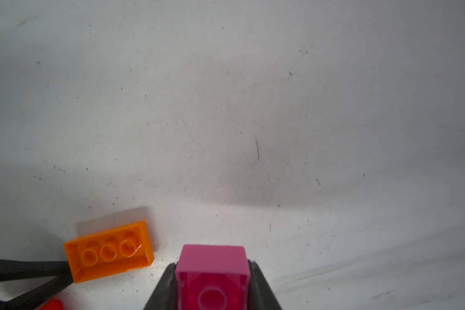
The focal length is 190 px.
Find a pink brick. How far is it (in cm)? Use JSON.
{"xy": [211, 269], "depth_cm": 8.3}
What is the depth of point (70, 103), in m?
0.15
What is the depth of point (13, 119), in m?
0.16
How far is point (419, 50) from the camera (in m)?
0.14
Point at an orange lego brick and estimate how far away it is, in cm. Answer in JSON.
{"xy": [110, 252], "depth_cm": 14.8}
